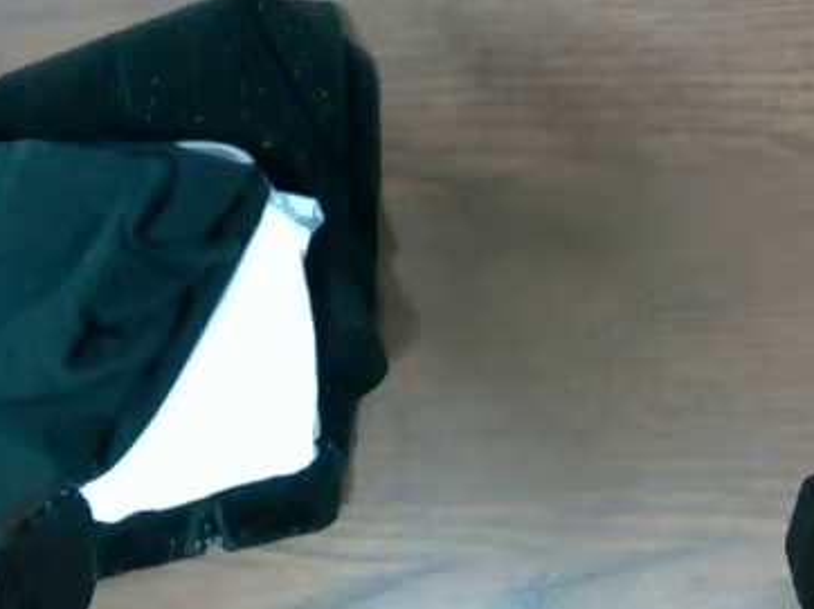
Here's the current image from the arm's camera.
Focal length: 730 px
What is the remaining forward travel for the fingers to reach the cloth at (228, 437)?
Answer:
around 145 millimetres
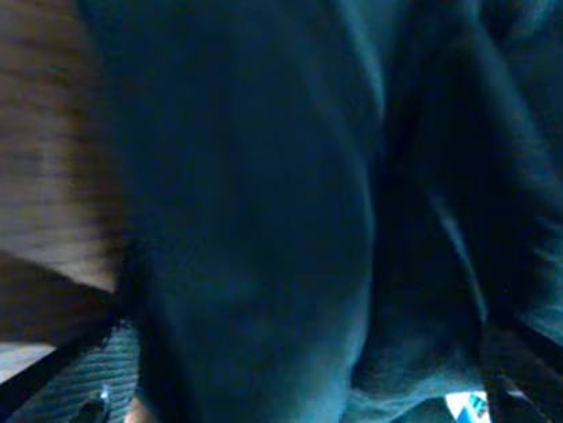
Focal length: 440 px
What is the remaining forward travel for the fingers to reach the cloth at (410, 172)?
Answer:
around 34 millimetres
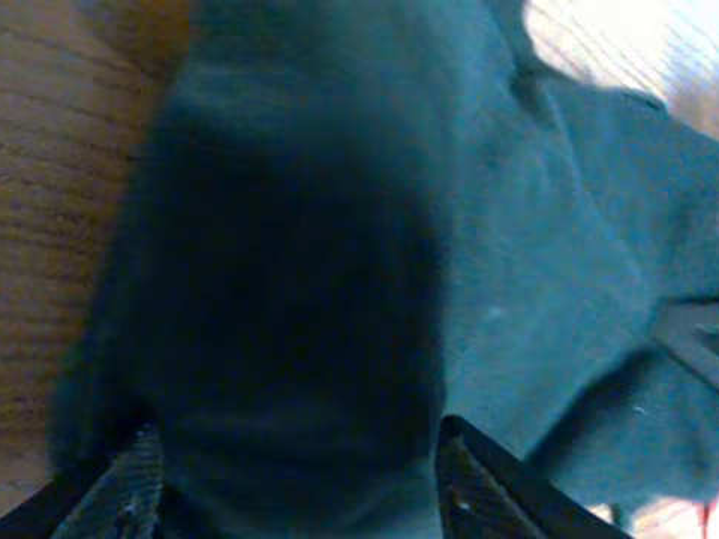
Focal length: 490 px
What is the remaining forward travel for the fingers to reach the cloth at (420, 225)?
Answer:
around 60 millimetres
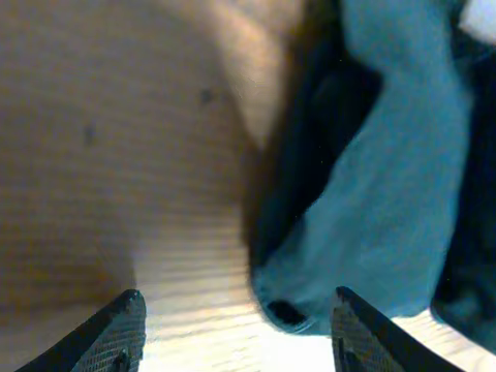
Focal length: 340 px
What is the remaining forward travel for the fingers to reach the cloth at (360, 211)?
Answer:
around 42 millimetres
